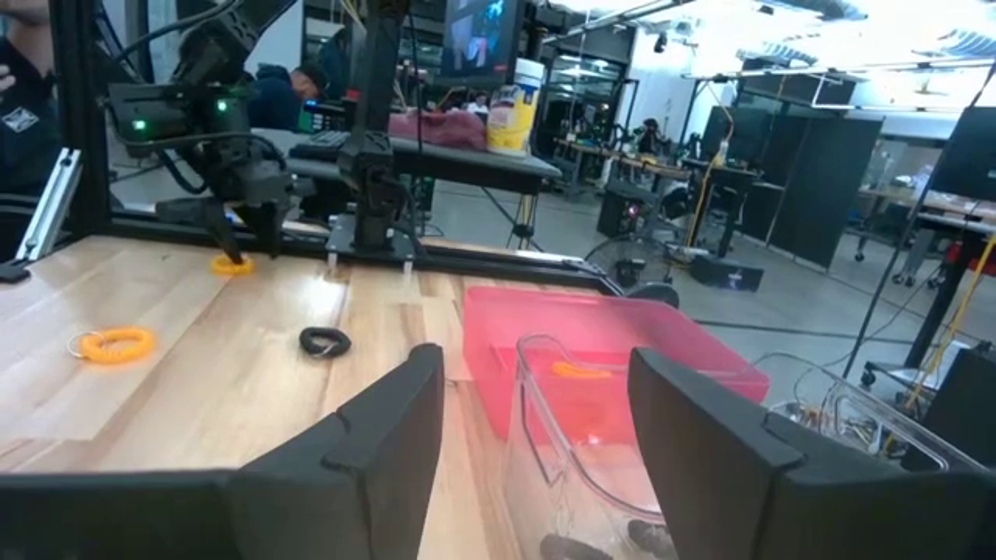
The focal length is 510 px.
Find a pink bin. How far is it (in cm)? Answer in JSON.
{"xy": [599, 325], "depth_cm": 58.9}
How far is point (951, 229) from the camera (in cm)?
229.8
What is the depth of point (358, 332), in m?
0.536
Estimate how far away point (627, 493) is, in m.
0.375
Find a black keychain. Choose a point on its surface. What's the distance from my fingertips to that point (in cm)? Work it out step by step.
Where the fingertips would meet: pixel (543, 368), depth ≈ 10.9 cm
Black keychain: pixel (327, 343), depth ≈ 49.6 cm
Ahead = object depth − fingertip depth = 49.6 − 10.9 = 38.7 cm
Right of the fingertips ≈ -17.4 cm
Down from the fingertips ≈ 4.1 cm
Total distance = √(ahead² + right² + down²) = √(38.7² + (-17.4)² + 4.1²) = 42.6 cm
